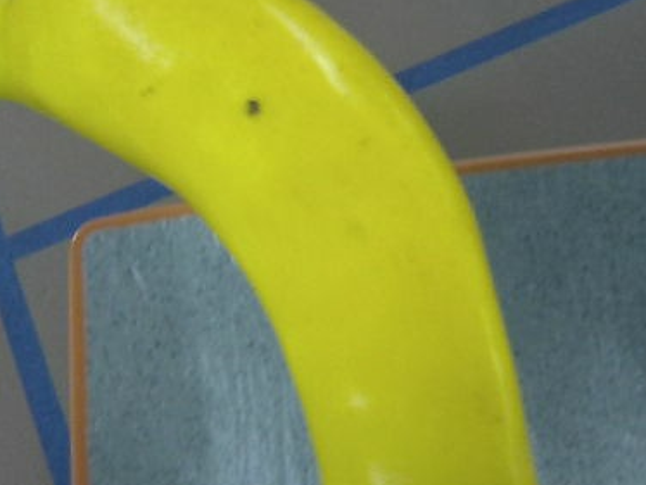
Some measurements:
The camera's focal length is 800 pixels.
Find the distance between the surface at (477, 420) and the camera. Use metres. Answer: approximately 0.117 m
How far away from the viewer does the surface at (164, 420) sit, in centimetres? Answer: approximately 22.9 cm
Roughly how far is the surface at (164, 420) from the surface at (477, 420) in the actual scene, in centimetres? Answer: approximately 13.2 cm
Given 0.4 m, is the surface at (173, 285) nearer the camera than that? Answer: yes
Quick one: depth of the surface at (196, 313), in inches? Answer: approximately 9.1 in
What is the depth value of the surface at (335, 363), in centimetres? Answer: approximately 12.2 cm
